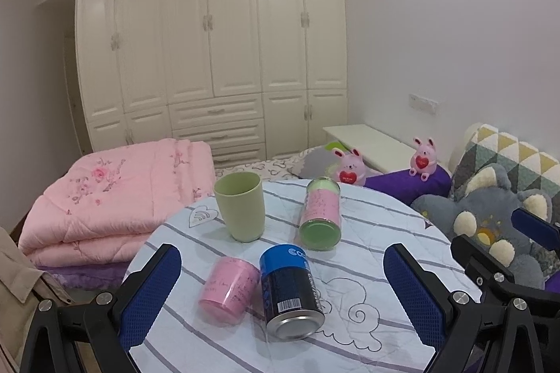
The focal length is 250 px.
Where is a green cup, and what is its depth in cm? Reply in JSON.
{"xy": [240, 206], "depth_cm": 35.8}
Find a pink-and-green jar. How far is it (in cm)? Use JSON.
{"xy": [321, 215], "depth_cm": 35.7}
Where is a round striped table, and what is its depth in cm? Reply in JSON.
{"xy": [286, 371], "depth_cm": 19.8}
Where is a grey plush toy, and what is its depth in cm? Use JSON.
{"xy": [485, 224], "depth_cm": 56.9}
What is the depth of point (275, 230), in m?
0.42
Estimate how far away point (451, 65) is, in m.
0.95
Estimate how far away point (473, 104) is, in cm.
88.2
